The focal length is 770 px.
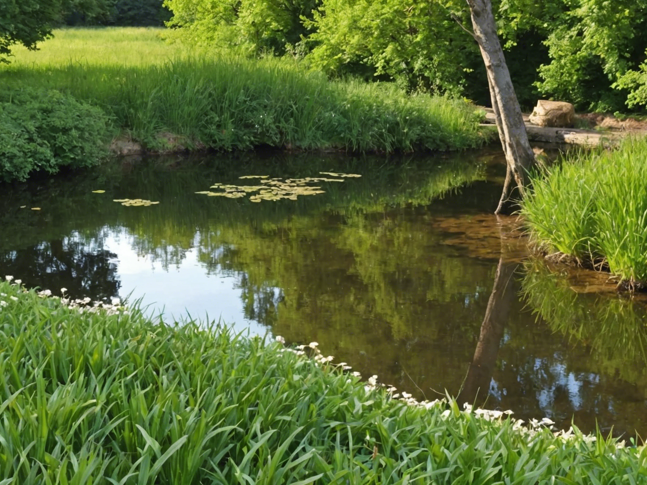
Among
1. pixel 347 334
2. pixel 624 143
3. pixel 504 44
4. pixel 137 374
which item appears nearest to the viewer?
pixel 137 374

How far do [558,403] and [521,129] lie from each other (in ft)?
16.4

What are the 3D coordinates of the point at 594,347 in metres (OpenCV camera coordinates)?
(2.00, 0.77, 5.76)

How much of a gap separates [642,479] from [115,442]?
187 cm

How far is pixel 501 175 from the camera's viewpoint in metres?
13.0

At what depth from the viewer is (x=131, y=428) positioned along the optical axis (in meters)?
2.69

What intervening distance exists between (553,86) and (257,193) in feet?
32.8

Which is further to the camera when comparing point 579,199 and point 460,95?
point 460,95

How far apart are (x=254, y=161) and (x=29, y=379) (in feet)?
35.7

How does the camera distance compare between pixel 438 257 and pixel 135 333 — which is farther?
pixel 438 257

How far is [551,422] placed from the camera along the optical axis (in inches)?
153

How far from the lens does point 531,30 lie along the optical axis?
66.6ft

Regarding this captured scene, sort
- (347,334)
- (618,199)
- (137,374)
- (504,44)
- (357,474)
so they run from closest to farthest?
(357,474) < (137,374) < (347,334) < (618,199) < (504,44)

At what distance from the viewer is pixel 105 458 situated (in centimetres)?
262

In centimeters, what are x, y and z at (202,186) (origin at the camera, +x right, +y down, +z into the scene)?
(-180, -83, 1139)

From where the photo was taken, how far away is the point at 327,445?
287 cm

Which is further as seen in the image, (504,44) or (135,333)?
(504,44)

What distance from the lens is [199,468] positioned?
2.52m

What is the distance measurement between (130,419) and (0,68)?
1540 centimetres

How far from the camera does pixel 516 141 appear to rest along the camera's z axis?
9.12 m

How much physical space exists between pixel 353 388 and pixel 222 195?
7.54 metres

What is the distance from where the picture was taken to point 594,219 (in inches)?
296

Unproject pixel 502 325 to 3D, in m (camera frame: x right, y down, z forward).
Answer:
(1.44, 0.67, 6.24)
